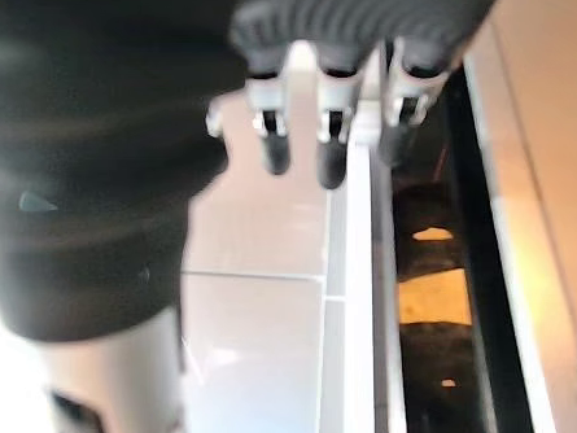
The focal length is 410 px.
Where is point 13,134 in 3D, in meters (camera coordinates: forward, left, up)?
(0.052, 0.034, 0.010)

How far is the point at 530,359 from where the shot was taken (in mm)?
102

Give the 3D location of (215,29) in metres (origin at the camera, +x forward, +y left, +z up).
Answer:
(0.059, 0.010, 0.025)

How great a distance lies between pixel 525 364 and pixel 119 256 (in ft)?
0.334

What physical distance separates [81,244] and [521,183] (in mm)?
127

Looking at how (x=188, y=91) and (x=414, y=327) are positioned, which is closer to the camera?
(x=188, y=91)

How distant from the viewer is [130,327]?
6.7 cm

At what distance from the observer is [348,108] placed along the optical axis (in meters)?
0.163

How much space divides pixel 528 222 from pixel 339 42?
0.078 metres

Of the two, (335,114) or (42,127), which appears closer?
(42,127)

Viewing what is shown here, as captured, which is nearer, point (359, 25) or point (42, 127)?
point (42, 127)

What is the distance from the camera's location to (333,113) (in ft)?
0.536

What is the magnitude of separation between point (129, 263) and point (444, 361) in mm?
96

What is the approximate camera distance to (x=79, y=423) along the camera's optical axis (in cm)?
7.3

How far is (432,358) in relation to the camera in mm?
118

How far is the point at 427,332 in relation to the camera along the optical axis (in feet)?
0.403

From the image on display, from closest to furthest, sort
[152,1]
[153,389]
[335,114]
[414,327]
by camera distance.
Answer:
[152,1]
[153,389]
[414,327]
[335,114]

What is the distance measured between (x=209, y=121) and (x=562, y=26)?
0.174 m

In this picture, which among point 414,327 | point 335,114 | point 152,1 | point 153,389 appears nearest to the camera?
point 152,1

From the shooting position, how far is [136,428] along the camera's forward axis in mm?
76

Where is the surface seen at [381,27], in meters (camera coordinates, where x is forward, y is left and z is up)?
(0.089, -0.019, 0.037)

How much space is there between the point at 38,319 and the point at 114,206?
0.078ft

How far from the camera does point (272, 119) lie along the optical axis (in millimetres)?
165
